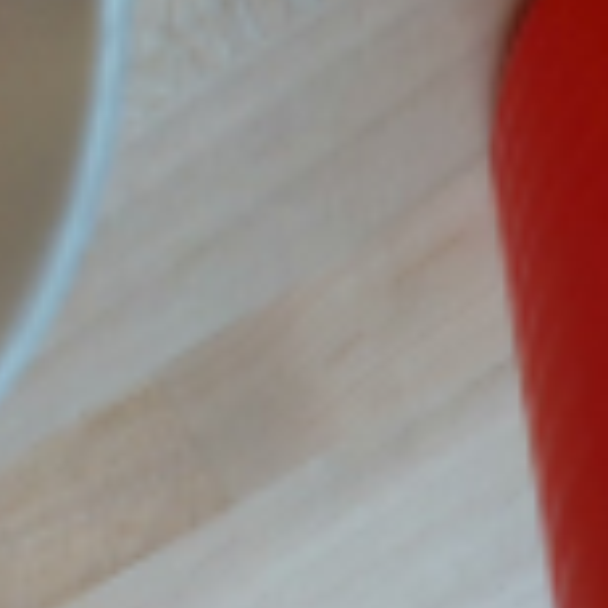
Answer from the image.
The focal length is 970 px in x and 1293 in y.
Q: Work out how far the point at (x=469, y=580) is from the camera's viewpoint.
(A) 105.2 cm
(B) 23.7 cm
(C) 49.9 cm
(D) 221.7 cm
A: (B)
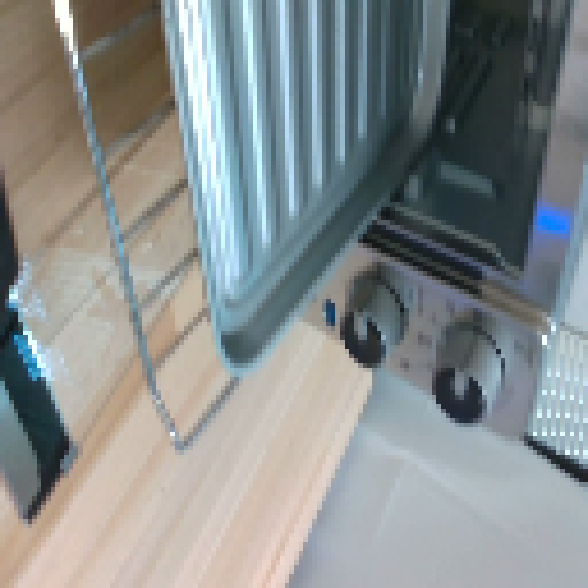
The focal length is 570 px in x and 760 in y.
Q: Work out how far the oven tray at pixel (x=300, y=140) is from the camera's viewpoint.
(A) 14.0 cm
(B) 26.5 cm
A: (B)
